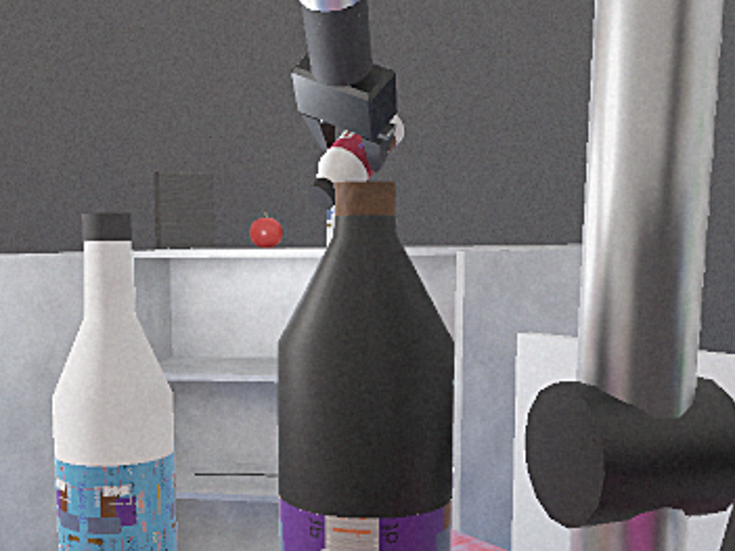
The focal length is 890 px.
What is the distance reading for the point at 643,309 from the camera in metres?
0.445

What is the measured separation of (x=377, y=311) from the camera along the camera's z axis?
1.363ft

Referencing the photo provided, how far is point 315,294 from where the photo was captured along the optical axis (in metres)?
0.429

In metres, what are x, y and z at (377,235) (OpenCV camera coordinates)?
(0.004, -0.018, 0.433)

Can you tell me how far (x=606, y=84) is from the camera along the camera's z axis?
1.483 feet

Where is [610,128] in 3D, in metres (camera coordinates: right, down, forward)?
(0.114, -0.068, 0.450)

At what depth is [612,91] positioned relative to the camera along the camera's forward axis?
0.449 meters

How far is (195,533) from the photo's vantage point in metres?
1.777

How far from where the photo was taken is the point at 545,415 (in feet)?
1.568

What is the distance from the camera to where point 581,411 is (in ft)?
1.468

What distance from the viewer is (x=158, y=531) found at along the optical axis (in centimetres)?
53.3
